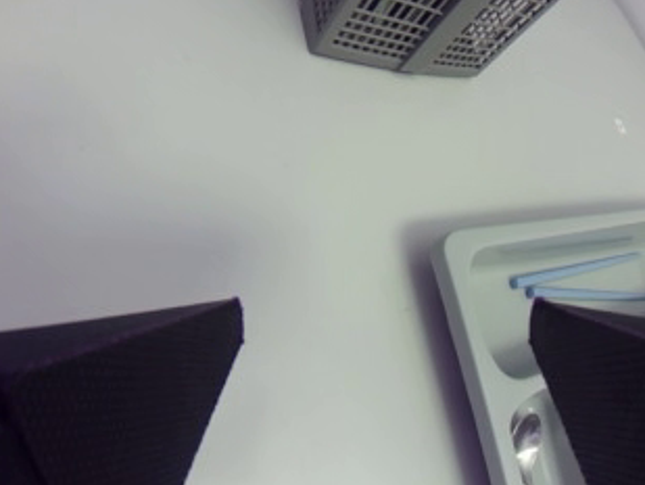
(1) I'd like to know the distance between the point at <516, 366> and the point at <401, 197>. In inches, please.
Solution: Just about 4.7 in.
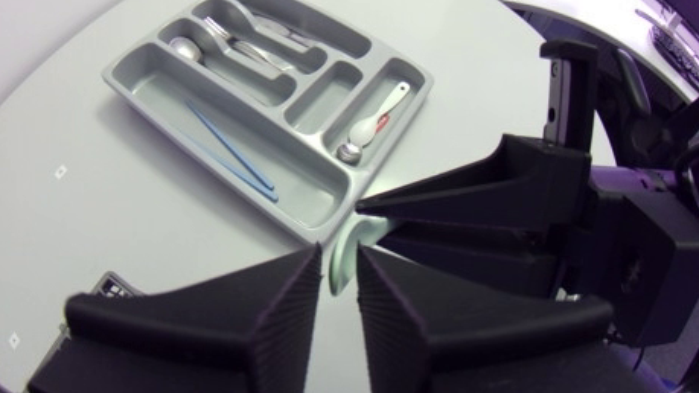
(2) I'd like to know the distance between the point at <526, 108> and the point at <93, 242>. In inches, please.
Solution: Just about 24.9 in.
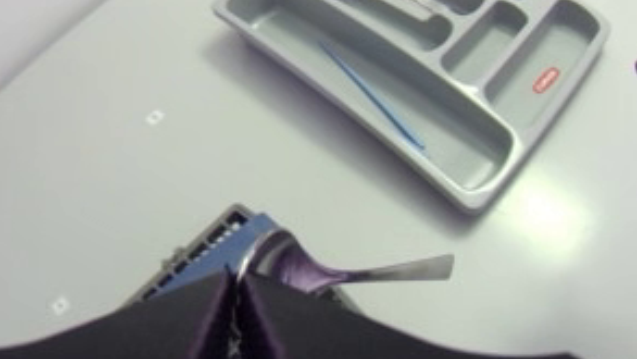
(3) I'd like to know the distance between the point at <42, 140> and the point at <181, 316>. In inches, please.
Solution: Just about 22.9 in.
